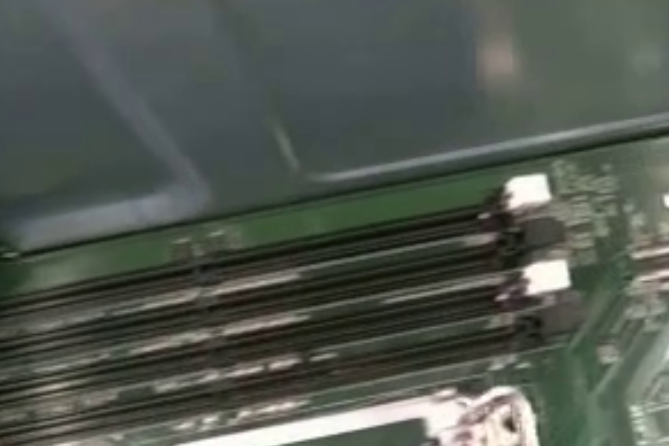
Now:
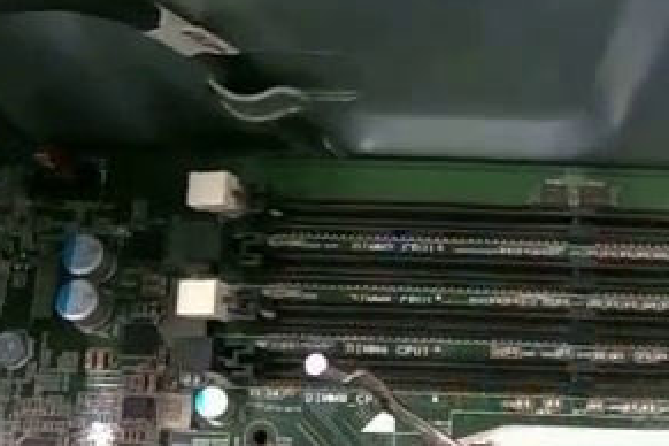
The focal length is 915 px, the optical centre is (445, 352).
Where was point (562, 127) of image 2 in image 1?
[168, 197]
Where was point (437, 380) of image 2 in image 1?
[117, 422]
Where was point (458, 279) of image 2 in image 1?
[117, 337]
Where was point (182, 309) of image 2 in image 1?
out of view
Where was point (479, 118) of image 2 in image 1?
[99, 205]
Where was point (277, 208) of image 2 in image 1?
out of view
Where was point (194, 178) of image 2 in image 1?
out of view
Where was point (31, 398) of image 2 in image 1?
out of view
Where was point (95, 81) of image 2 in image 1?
out of view
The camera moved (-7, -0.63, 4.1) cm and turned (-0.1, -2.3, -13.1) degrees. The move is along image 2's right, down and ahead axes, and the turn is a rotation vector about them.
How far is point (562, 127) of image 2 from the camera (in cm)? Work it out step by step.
In image 1: (168, 197)
Lens distortion: small
Corrected for the turn = (168, 197) rotated by (0.1, 2.3, 13.1) degrees = (249, 143)
Parallax in x = 249 - 562 = -313 px
Pixels from centre = 249 - 445 = -196 px
Depth = (focal length · move right - pixels from centre · move ahead) / parallax = (915 · (-7) - (-196) · 4.1) / (-313) = (-6405 - (-803.6)) / (-313) = -5601.4 / (-313) = 17.9 cm
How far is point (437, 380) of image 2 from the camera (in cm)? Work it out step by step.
In image 1: (117, 422)
Lens distortion: small
Corrected for the turn = (117, 422) rotated by (0.1, 2.3, 13.1) degrees = (151, 348)
Parallax in x = 151 - 437 = -286 px
Pixels from centre = 151 - 445 = -294 px
Depth = (focal length · move right - pixels from centre · move ahead) / parallax = (915 · (-7) - (-294) · 4.1) / (-286) = (-6405 - (-1205.4)) / (-286) = -5199.6 / (-286) = 18.2 cm
